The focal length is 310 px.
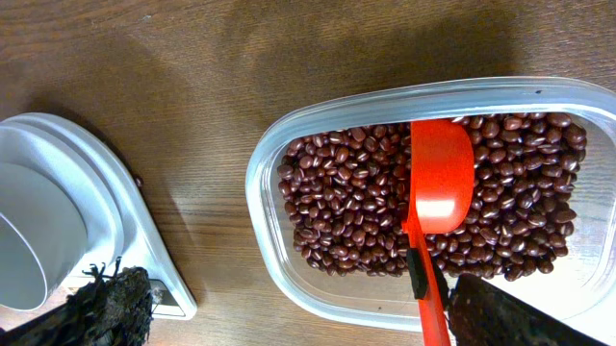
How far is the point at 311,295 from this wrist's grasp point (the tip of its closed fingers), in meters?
0.09

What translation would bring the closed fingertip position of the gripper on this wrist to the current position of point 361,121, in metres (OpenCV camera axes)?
(0.022, -0.055, 0.028)

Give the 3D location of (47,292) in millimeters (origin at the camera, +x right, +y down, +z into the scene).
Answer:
(-182, 85, 218)

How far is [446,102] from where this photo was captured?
11.2 centimetres

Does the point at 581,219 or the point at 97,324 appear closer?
the point at 97,324

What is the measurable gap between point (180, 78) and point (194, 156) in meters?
0.06

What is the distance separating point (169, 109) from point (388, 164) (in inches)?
6.52

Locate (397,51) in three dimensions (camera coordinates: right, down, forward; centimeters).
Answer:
(5.2, -6.8, 17.5)

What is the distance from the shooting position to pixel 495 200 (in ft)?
0.48

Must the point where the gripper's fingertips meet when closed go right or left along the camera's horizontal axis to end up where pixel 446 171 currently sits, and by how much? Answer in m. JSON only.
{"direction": "right", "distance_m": 0.059}

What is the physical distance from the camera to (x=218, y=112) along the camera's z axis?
22.1cm

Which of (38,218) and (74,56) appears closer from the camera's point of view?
(38,218)

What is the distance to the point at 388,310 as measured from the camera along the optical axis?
0.537ft

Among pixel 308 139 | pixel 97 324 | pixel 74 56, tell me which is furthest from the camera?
pixel 74 56

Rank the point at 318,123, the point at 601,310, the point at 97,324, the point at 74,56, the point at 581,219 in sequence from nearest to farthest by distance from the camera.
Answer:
1. the point at 97,324
2. the point at 318,123
3. the point at 581,219
4. the point at 601,310
5. the point at 74,56

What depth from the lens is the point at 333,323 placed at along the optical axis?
281 mm

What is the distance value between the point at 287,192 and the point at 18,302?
25.0 centimetres

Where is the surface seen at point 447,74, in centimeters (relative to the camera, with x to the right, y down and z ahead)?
(7.9, -5.5, 17.3)

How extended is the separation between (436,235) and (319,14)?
5.45 inches

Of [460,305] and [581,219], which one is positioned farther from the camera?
[581,219]

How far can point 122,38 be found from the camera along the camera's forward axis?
0.713 ft

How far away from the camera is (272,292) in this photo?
0.934 feet

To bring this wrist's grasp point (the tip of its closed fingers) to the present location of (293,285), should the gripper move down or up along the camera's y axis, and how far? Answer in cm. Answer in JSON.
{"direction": "down", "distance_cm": 2.7}

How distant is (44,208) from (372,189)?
0.23m

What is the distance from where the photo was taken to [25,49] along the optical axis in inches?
9.58

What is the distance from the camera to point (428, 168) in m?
0.13

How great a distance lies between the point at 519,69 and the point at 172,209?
0.879 ft
